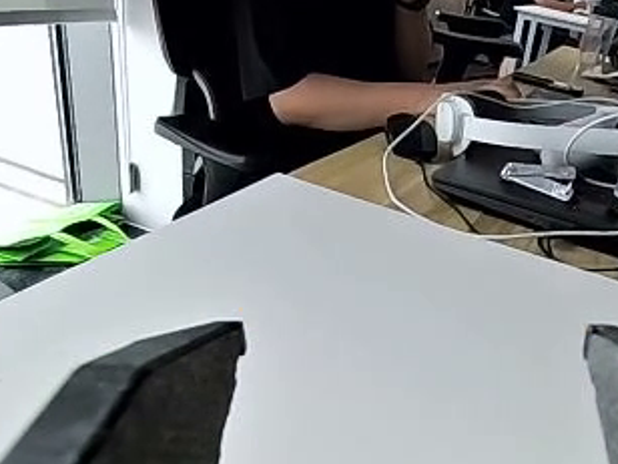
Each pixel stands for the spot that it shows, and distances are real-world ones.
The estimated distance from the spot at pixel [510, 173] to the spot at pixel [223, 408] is 60.1 cm.
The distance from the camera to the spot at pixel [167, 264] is 43.3 cm.
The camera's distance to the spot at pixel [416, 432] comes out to 29.0 cm.
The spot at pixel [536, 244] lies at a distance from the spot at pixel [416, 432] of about 31.4 cm.
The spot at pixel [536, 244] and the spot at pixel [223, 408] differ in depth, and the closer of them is the spot at pixel [223, 408].
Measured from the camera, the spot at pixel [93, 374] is 7.5 cm away.
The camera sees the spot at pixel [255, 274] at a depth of 43.1 cm.
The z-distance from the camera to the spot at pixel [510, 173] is 64.2 cm.
